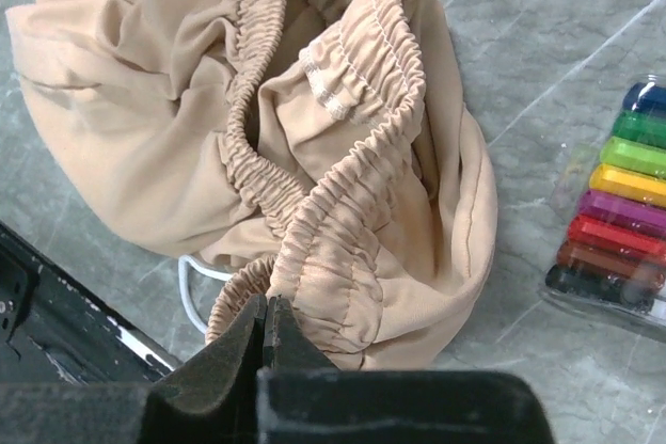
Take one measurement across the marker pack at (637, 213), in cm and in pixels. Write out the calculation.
Real size ≈ 11.3 cm
Endpoints: (637, 81), (637, 331)
Size in pixels = 331 − 81 = 250 px
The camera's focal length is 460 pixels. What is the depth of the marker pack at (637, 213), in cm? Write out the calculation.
Depth = focal length × real size / size in pixels = 460 × 11.3 / 250 = 20.8 cm
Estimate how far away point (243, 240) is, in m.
0.25
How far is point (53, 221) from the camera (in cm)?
38.9
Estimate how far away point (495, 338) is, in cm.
23.7
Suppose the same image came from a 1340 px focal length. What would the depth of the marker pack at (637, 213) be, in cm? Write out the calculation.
Depth = focal length × real size / size in pixels = 1340 × 11.3 / 250 = 60.6 cm
